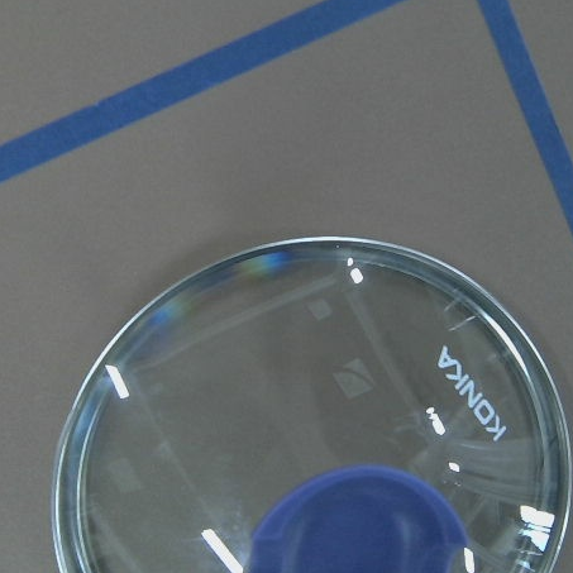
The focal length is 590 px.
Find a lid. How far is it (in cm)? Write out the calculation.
Position in the image: (324, 405)
Edge pixels: (73, 406), (559, 406)
Size in pixels = 559 − 73 = 486 px
True size ≈ 17.4 cm
Depth = focal length × true size / size in pixels = 590 × 17.4 / 486 = 21.1 cm
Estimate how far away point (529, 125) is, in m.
0.209
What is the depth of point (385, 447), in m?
0.212
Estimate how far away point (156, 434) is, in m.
0.201
